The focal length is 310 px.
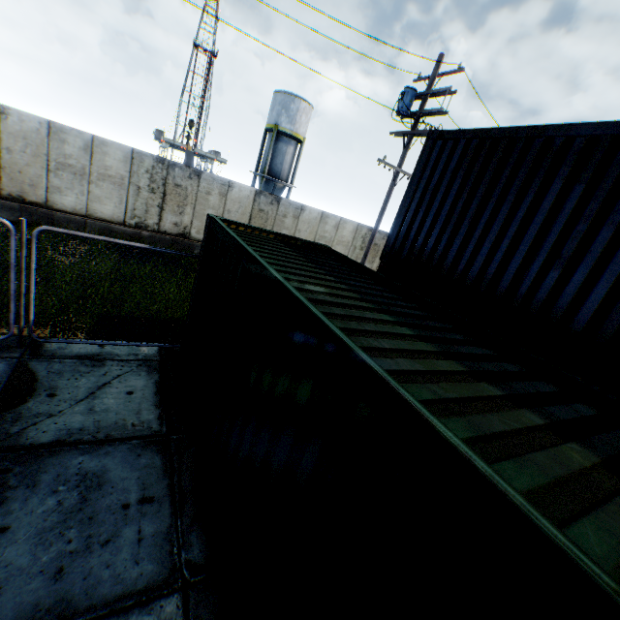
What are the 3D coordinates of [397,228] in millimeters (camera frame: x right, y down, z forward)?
(2075, -1937, 7336)

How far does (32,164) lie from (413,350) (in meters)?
14.1

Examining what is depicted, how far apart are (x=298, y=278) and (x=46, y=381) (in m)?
4.40

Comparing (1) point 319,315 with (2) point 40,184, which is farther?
(2) point 40,184

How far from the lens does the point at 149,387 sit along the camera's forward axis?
5.38 metres

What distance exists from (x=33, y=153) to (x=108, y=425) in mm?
11247

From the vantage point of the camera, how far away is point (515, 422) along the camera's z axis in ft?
6.16

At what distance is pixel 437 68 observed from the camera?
1081 centimetres

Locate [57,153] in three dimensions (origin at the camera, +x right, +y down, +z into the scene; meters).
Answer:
(-8.73, -5.41, 10.73)

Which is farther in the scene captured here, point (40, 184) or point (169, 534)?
point (40, 184)

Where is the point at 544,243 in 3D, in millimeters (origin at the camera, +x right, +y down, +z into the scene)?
(3608, -1019, 4762)

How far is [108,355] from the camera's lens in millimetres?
5840

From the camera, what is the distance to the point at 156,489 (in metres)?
3.79

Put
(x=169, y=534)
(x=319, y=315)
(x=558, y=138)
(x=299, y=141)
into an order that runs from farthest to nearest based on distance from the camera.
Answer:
(x=299, y=141)
(x=558, y=138)
(x=169, y=534)
(x=319, y=315)

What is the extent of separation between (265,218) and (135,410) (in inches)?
461

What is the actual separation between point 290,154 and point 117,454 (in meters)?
32.6

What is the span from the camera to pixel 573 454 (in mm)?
1731

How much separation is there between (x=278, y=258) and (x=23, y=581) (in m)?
4.06

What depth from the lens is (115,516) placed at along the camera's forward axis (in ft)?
11.1

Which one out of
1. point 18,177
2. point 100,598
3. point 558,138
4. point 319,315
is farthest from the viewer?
point 18,177

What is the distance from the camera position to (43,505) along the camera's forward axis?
327 centimetres

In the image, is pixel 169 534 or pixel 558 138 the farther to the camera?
pixel 558 138

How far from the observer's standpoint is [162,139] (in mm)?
63531
